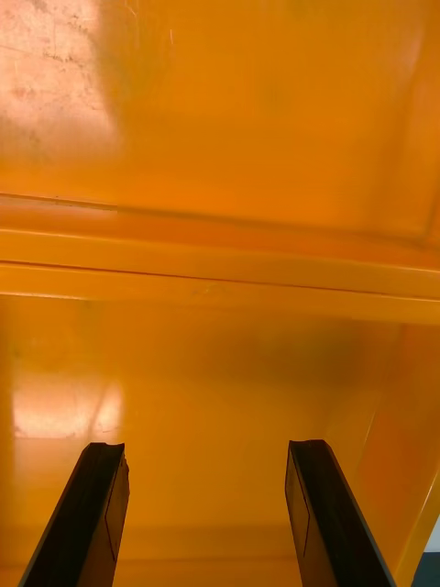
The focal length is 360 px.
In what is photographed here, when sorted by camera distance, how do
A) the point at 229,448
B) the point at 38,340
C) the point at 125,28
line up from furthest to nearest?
the point at 229,448 > the point at 38,340 > the point at 125,28

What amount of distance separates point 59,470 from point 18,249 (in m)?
0.20

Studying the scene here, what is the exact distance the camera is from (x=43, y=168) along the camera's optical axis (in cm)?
20.5

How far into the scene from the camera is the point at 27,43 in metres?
0.18

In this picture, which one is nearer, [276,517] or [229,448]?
[229,448]

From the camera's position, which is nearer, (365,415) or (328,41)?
(328,41)

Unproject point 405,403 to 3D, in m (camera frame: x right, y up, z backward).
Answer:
(0.141, -0.086, -0.259)

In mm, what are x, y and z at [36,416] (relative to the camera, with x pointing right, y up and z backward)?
(-127, -96, -259)

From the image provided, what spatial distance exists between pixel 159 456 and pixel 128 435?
3.2 cm

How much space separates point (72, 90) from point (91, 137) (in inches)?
0.97

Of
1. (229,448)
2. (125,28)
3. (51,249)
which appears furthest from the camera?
(229,448)

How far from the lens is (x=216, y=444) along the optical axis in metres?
0.28

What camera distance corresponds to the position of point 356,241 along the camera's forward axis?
22.4cm

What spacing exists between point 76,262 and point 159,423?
0.16 metres

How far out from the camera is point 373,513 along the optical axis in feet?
0.93

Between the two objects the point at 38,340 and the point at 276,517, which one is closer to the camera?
the point at 38,340

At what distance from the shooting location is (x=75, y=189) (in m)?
0.21

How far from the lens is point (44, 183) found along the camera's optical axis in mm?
208

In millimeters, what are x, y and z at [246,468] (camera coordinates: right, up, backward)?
(29, -151, -295)

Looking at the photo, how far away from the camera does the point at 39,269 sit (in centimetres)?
16.0

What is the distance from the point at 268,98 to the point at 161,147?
66 millimetres

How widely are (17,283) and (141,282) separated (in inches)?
2.17

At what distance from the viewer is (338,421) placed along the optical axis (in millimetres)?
287
